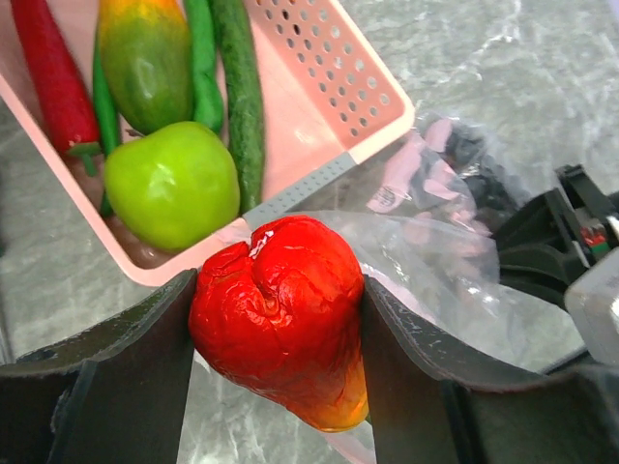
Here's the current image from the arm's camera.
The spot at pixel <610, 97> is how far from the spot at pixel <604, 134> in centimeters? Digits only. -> 5.8
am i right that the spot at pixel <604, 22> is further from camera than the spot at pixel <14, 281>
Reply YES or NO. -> YES.
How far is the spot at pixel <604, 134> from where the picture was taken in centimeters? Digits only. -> 46.9
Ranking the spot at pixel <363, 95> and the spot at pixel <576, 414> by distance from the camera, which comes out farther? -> spot at pixel <363, 95>
